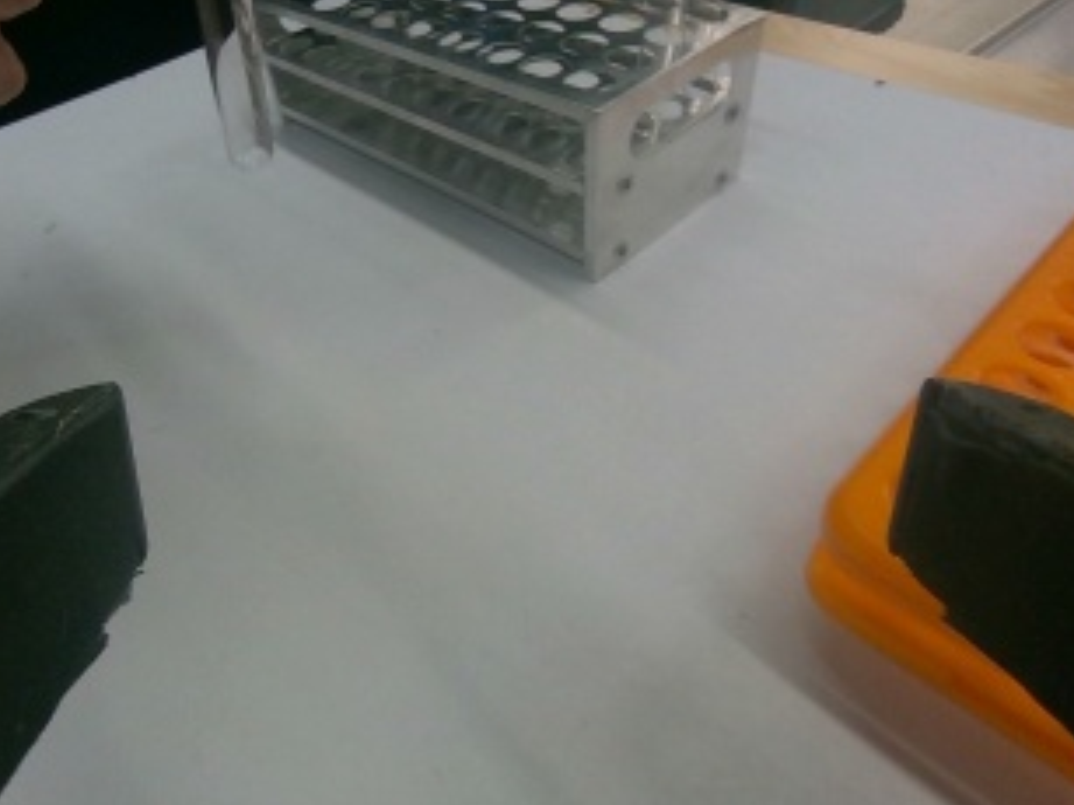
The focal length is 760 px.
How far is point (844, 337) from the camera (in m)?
0.276
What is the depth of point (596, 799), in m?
0.181
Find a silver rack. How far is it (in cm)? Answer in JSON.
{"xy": [543, 99], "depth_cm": 27.6}
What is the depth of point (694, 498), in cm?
23.6
